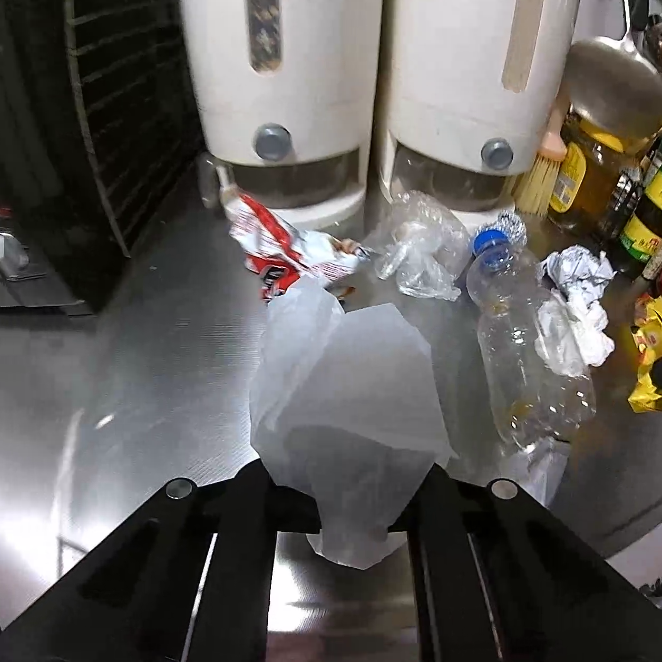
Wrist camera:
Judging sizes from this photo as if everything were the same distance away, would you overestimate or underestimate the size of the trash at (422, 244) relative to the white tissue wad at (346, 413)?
underestimate
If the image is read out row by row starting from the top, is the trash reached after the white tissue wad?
no
